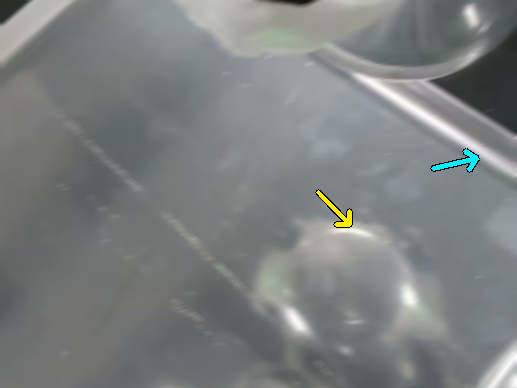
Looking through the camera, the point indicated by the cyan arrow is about 24.4 cm away.
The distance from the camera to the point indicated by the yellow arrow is 23.8 cm.
